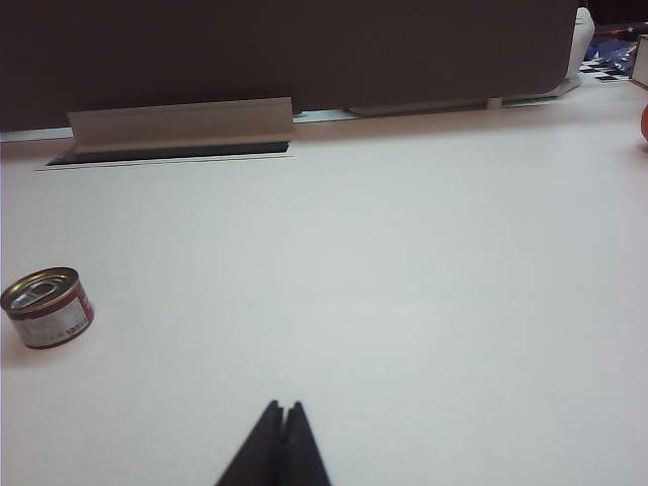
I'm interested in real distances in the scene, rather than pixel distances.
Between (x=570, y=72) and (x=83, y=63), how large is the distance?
2.619 ft

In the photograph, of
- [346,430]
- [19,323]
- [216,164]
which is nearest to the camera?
[346,430]

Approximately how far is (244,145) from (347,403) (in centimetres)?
51.3

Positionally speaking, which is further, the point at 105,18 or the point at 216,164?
the point at 105,18

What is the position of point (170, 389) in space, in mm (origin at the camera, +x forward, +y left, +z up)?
(300, 103, -96)

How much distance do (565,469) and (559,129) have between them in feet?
1.75

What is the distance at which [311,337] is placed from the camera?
12.95 inches

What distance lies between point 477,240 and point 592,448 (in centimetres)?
20.9

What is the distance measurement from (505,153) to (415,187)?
0.15 m

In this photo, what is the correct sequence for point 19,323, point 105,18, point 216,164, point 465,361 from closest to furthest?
point 465,361 < point 19,323 < point 216,164 < point 105,18

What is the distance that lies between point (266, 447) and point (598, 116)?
745 millimetres

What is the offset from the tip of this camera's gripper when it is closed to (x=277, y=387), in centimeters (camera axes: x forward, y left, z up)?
(19.7, 2.4, -5.6)

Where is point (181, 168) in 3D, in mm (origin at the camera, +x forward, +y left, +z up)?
(644, 207, 102)

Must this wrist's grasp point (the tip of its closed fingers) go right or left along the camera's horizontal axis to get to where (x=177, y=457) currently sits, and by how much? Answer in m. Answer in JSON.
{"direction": "left", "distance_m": 0.076}

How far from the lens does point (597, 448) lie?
0.24 m

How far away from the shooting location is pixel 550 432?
0.821 ft

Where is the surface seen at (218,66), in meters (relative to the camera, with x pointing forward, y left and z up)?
(0.717, 0.173, 0.272)

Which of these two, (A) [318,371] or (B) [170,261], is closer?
(A) [318,371]

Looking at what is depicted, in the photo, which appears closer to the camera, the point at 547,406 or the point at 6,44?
the point at 547,406

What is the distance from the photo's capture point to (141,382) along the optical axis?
30.8cm

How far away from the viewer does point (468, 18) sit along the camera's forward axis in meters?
0.66

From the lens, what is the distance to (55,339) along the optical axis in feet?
1.12

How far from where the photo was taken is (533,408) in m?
0.26

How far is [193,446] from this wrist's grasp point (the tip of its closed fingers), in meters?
0.20

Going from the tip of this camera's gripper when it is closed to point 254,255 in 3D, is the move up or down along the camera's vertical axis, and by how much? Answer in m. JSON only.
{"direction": "up", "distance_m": 0.024}

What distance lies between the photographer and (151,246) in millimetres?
462

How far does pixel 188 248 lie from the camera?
1.488 feet
